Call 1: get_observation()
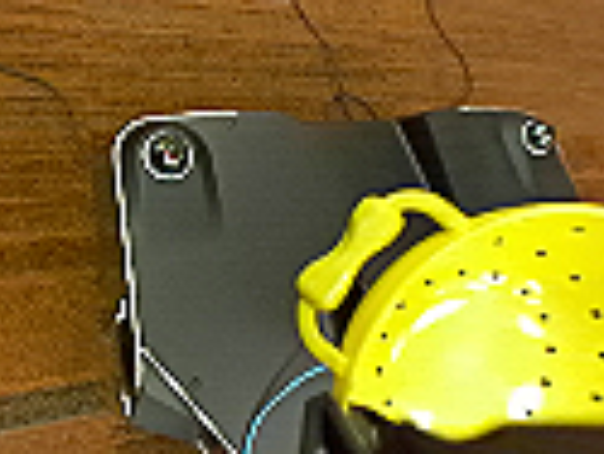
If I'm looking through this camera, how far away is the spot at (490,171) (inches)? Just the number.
25.0
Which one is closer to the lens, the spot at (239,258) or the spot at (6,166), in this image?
spot at (239,258)
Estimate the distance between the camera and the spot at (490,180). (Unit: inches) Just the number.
24.7
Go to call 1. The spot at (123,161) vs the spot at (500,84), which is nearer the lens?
spot at (123,161)
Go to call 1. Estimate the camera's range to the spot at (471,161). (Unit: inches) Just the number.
24.8
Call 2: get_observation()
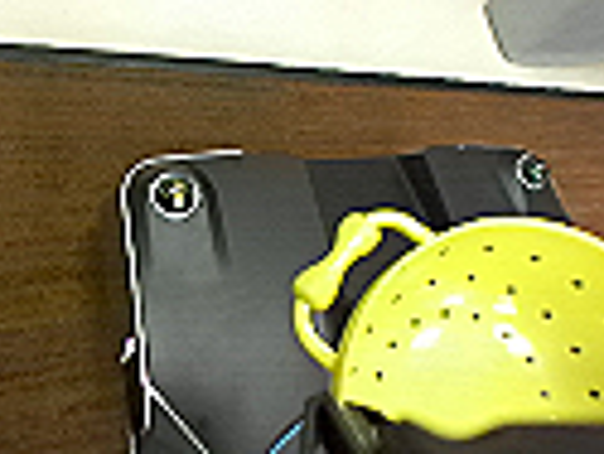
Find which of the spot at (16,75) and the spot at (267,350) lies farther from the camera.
spot at (16,75)
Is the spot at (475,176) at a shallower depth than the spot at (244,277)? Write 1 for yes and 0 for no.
0
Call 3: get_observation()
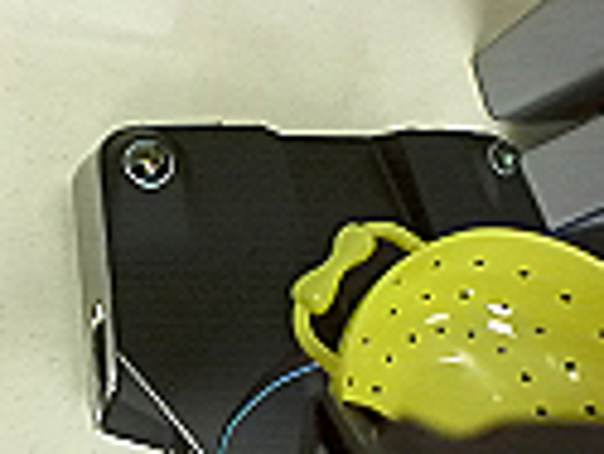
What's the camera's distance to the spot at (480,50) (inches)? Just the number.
46.0
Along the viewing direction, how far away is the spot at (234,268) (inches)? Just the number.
18.4
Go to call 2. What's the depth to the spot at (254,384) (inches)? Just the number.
16.9
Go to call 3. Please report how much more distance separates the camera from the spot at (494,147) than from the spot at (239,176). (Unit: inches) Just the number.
7.8
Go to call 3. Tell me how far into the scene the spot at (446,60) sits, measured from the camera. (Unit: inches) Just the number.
42.4
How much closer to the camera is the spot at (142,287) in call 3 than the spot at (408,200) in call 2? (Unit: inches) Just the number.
9.3
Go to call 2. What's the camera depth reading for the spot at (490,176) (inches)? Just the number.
27.0
